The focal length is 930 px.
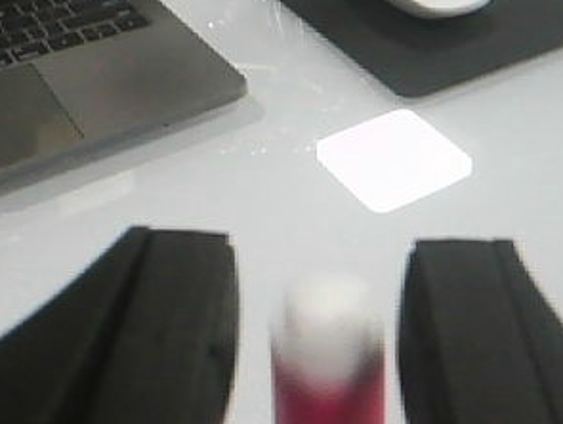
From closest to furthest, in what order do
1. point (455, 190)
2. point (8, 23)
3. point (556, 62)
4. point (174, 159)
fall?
point (455, 190) → point (174, 159) → point (556, 62) → point (8, 23)

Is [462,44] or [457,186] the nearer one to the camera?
[457,186]

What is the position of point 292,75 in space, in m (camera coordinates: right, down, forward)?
(0.006, -0.070, 0.480)

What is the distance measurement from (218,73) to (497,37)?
151mm

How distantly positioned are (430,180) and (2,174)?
0.19m

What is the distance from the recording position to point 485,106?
44.3 cm

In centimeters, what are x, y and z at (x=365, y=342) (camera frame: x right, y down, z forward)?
(1.0, 1.6, 11.8)

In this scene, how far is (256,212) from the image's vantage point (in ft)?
1.29

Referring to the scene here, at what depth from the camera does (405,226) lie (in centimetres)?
38.0

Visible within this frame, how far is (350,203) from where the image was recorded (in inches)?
15.49

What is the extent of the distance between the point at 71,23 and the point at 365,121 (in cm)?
18.8

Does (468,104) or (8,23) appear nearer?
(468,104)

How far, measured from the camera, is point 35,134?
0.44m

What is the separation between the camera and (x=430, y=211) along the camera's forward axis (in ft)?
1.27

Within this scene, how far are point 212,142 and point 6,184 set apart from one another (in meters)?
0.09

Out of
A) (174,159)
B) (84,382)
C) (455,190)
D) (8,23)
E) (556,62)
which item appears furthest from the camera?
(8,23)

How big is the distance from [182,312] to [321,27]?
1.419ft

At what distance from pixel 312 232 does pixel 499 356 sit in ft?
0.95

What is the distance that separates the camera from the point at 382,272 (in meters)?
0.36

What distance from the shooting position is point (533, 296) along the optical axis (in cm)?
10.4

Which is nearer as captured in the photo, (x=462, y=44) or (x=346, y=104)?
(x=346, y=104)

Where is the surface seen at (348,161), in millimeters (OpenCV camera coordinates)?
(30, -22, 418)

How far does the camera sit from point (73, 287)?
0.10 m
